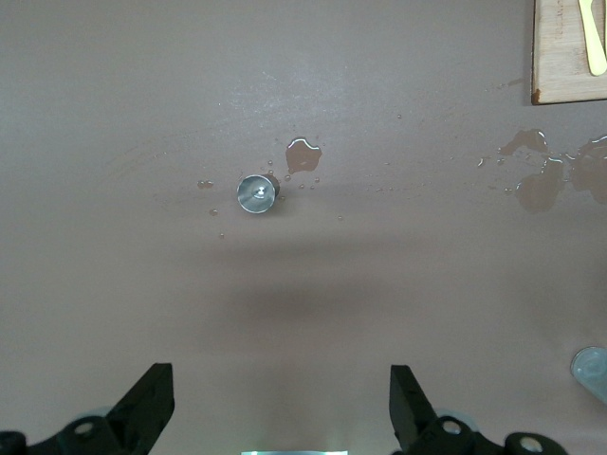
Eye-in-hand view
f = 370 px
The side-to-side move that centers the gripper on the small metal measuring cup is 6.5 cm left.
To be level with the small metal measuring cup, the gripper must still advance 40.6 cm.
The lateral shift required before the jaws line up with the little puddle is 0.7 cm right.
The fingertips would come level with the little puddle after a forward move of 41.7 cm.
